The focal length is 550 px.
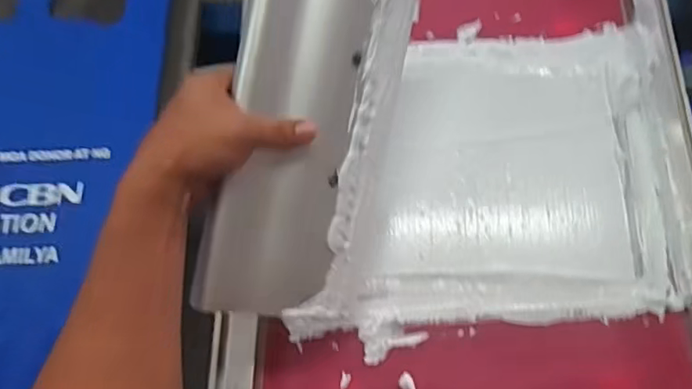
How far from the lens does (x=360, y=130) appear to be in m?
0.46

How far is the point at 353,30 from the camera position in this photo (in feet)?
1.48

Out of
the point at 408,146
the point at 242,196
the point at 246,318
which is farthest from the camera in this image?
the point at 408,146

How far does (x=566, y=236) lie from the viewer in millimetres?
523

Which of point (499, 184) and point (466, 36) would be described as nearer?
point (499, 184)

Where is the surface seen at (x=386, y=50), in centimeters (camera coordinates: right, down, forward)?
(3.7, -12.3, 47.1)

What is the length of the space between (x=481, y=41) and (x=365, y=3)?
0.22 m

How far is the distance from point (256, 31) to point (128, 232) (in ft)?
0.56

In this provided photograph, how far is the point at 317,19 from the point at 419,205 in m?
0.21

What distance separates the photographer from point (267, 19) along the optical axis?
0.42 meters

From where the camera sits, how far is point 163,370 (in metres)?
0.36

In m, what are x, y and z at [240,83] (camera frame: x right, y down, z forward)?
(-0.075, -0.082, 0.424)

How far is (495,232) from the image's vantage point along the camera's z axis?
1.759ft

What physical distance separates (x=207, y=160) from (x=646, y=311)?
0.42 meters

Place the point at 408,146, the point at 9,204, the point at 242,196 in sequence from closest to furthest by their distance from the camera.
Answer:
the point at 242,196 → the point at 408,146 → the point at 9,204

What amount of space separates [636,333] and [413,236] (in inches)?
9.26

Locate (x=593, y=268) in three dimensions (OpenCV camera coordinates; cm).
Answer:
(24.6, 7.3, 50.8)

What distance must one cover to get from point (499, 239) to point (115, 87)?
463 mm

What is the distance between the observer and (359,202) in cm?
47.6

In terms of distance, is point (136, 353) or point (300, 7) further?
point (300, 7)

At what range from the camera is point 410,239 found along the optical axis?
0.54 metres

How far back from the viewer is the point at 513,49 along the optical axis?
61.1cm

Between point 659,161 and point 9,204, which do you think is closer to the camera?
point 659,161
